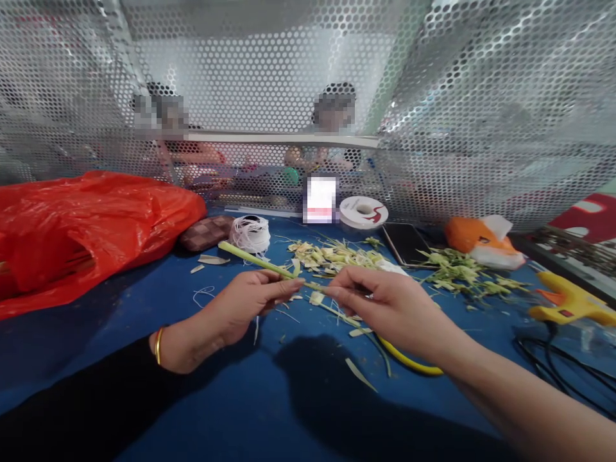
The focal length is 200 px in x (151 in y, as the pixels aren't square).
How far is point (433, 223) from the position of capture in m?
0.621

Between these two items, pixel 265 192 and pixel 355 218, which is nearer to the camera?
pixel 355 218

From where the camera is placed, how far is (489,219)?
0.504 meters

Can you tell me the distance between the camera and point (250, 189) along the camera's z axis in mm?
593

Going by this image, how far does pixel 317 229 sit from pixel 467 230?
0.308 meters

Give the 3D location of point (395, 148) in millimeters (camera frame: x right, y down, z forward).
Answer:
(173, -223, 453)

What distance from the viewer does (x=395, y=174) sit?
1.654 feet

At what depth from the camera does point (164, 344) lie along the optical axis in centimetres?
15.2

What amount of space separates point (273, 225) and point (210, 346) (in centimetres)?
39.1

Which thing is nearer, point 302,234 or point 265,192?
point 302,234

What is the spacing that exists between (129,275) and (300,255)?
332 mm

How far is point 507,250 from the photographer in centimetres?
46.0

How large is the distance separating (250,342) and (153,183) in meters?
0.480

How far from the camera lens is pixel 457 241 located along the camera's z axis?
19.73 inches

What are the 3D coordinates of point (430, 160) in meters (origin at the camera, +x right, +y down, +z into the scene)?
(0.247, -0.196, 0.477)

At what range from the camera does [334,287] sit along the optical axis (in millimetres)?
219

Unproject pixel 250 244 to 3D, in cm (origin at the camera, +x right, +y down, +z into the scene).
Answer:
(-10.9, 3.3, 36.6)

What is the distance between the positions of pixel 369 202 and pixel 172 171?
1.671 ft

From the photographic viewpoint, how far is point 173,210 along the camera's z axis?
1.015ft

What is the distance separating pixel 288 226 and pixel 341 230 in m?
0.134
